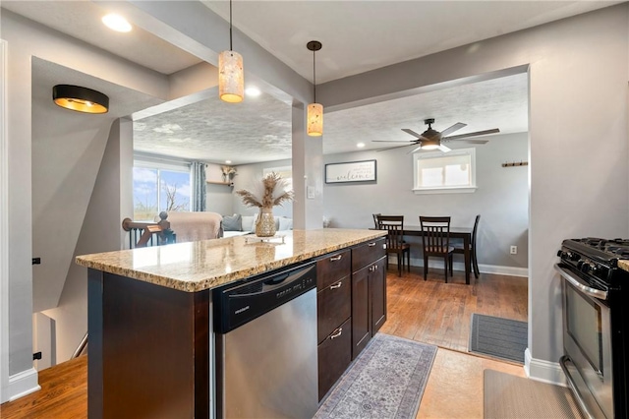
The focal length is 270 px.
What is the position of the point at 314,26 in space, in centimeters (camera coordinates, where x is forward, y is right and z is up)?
(187, 0, 126)

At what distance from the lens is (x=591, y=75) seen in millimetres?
1712

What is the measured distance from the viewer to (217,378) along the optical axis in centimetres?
92

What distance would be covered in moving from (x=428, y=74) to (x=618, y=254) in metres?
1.72

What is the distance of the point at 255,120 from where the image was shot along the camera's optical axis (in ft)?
12.1

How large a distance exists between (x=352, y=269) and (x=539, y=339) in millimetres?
1339

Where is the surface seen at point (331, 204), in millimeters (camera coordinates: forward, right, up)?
(6137, 386, 121)

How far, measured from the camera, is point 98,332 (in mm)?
1139

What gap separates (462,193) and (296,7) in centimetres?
415

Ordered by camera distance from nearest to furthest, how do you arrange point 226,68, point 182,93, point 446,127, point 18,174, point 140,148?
point 226,68
point 18,174
point 182,93
point 446,127
point 140,148

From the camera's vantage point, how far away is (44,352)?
3730 mm

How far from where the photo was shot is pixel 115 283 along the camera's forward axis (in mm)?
1081

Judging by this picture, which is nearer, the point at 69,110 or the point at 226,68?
the point at 226,68

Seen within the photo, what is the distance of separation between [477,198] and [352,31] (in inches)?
149

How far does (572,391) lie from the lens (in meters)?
1.57

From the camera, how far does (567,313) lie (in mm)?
1667

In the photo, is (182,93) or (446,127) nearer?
(182,93)

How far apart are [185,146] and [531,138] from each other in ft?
16.6

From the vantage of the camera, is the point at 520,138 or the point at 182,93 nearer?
the point at 182,93

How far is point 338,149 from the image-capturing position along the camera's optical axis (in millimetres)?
5516

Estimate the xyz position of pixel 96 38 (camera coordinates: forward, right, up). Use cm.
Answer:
(194, -155, 121)

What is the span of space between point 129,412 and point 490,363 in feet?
7.43

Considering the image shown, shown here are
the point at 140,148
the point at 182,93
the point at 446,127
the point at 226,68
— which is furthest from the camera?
the point at 140,148
